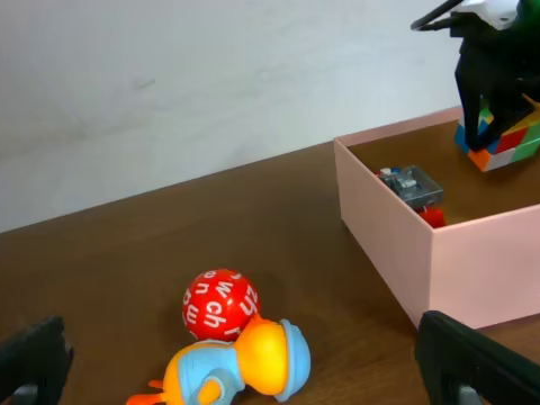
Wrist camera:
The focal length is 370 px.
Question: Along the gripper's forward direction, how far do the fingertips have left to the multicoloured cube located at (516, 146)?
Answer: Approximately 23.8 cm.

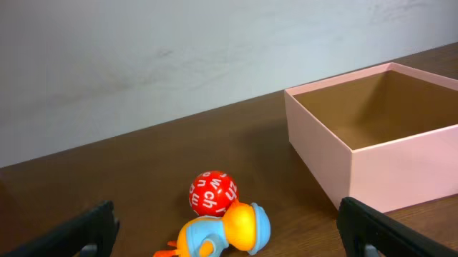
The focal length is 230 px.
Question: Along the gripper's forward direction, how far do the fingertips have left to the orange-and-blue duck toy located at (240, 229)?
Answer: Approximately 10.3 cm.

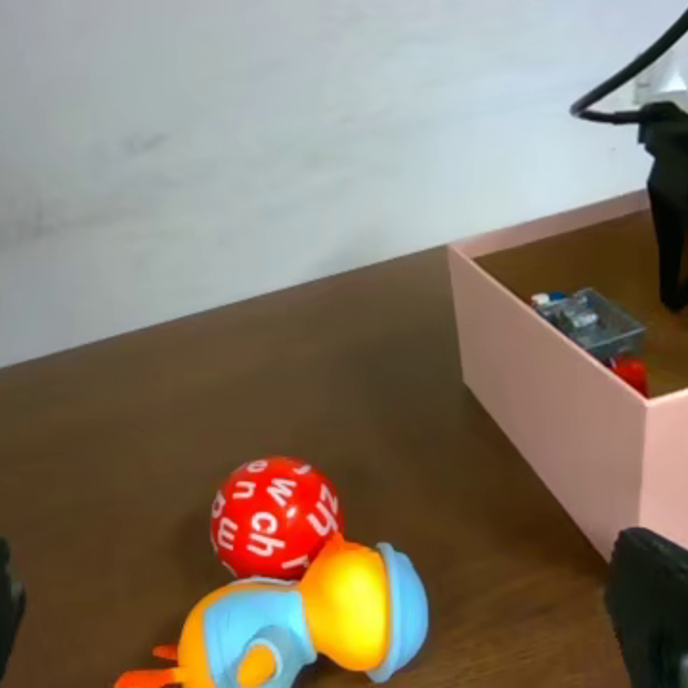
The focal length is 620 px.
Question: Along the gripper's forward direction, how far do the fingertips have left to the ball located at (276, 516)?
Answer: Approximately 15.3 cm.

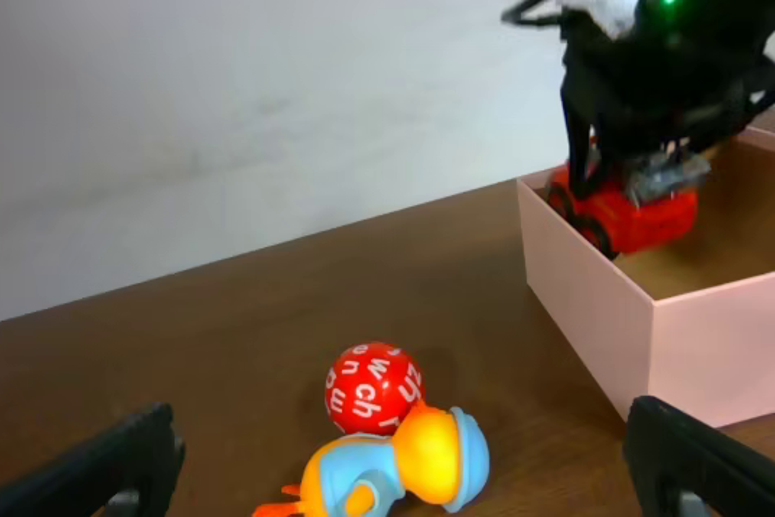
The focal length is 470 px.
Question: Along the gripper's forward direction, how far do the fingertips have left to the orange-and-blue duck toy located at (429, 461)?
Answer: Approximately 10.3 cm.

